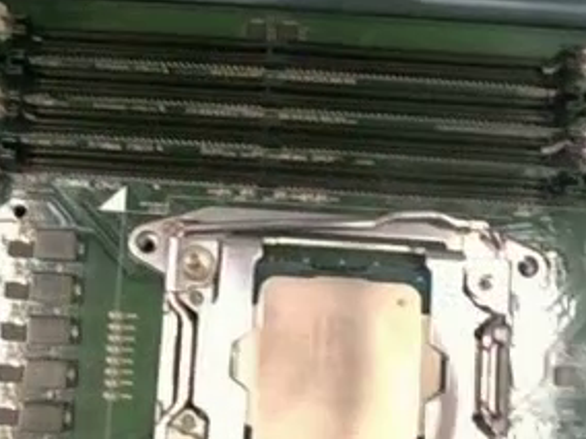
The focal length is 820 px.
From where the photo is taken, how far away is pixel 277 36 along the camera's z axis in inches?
8.30

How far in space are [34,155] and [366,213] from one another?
83mm

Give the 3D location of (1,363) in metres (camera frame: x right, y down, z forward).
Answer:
(-0.070, 0.035, 0.190)

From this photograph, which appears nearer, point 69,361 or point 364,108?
point 69,361

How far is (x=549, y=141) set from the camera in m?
0.210

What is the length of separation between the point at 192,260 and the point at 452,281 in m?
0.062

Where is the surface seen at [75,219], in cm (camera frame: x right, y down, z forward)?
(-5.4, 0.0, 19.8)

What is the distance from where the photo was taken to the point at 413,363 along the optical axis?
0.194 metres

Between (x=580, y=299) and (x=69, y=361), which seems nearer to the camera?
(x=69, y=361)

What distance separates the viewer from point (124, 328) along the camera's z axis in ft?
0.641

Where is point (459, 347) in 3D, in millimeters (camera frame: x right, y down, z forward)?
(39, 30, 197)

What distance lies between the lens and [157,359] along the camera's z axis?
0.195 metres

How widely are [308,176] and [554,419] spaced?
3.31 inches

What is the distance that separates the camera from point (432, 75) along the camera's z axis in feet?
0.694

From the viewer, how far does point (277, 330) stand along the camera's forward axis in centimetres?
19.3

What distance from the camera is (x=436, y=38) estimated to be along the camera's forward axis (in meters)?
0.213

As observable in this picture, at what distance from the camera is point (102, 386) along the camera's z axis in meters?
0.193

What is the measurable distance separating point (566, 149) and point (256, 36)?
0.264 ft

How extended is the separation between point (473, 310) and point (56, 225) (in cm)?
10.3

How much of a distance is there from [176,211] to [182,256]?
0.50 inches
